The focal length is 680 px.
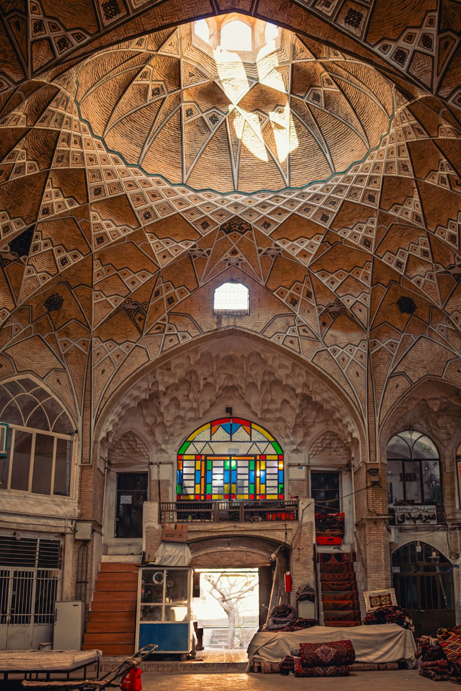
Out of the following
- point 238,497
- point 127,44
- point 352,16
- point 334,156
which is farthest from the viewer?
point 238,497

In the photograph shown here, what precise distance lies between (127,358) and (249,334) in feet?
11.2

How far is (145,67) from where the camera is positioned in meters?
15.4

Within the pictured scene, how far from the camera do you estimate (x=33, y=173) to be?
48.1 ft

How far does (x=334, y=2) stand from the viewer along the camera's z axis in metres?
10.4

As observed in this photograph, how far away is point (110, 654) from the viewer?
15.7 m

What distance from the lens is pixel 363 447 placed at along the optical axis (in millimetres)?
18562

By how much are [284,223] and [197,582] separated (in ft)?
37.8

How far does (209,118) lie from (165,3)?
6617mm

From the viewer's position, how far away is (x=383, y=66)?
11.1 meters

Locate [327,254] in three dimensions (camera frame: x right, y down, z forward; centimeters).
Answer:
(252, -237, 1775)

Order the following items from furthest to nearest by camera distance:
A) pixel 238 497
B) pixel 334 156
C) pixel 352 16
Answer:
1. pixel 238 497
2. pixel 334 156
3. pixel 352 16

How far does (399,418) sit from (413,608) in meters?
5.19

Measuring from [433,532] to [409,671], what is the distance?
736cm

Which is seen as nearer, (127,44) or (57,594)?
(127,44)

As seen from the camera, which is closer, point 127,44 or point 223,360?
point 127,44

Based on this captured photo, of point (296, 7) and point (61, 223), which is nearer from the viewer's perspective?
point (296, 7)

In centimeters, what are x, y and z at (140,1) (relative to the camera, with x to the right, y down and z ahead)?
(-136, -522, 1031)

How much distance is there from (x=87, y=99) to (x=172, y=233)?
395 centimetres

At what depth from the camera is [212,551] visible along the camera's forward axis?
18.7 meters

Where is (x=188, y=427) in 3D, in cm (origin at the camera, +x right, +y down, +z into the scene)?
(-126, 248, 2066)

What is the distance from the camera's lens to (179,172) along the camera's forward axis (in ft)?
56.2

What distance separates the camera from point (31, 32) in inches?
401
